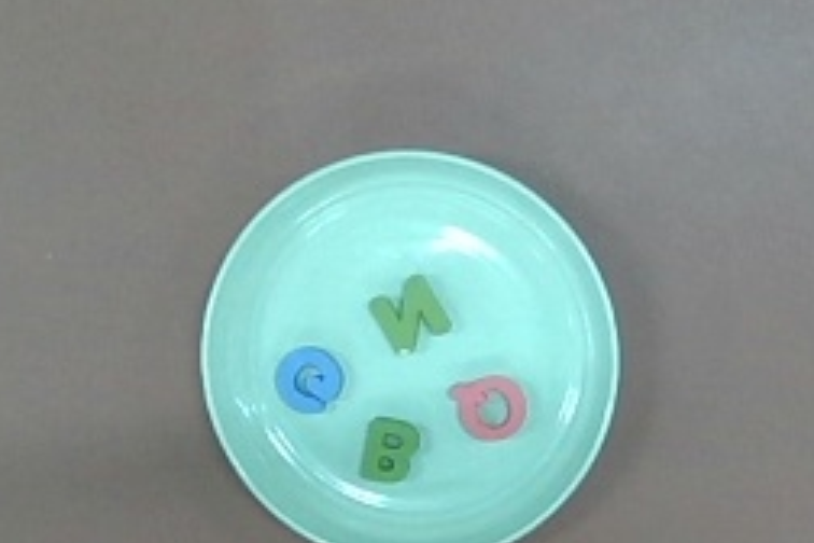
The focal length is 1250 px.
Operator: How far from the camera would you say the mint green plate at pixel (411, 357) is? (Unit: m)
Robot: I'd say 0.614 metres.
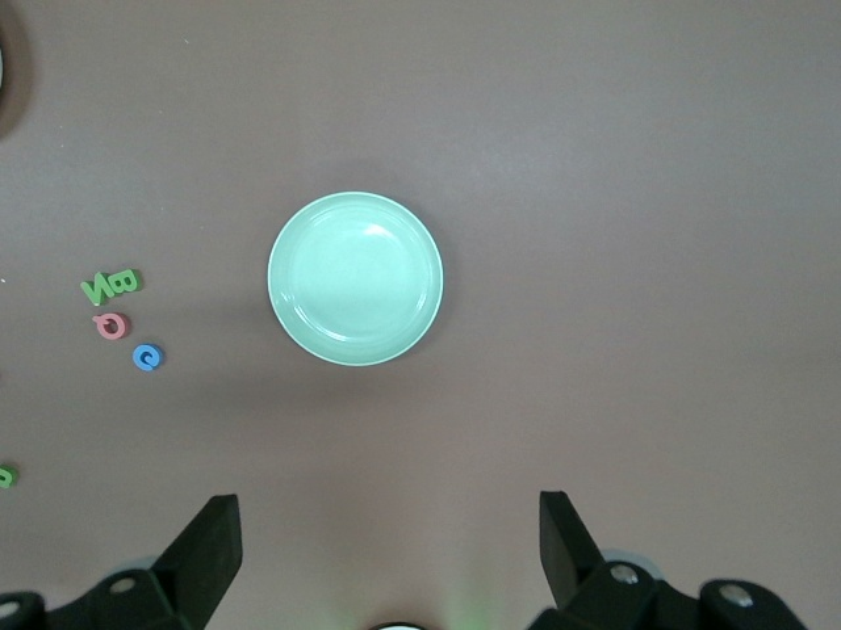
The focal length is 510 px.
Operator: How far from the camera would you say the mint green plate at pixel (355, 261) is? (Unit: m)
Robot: I'd say 0.593 metres.
